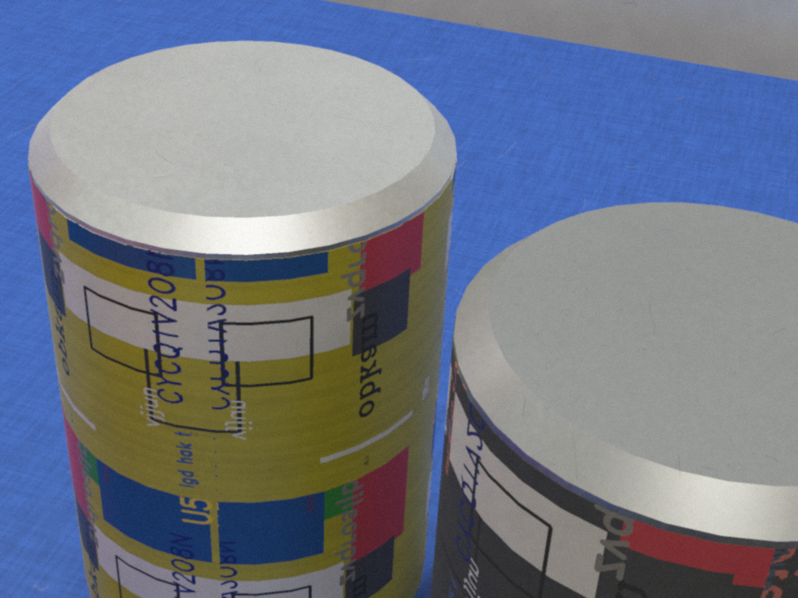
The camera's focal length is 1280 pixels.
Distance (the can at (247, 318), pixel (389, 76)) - 6.2 cm.
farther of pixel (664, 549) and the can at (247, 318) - The can at (247, 318).
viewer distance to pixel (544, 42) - 52.7 cm.
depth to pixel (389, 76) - 23.8 cm.
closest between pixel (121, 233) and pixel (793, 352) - Pixel (793, 352).
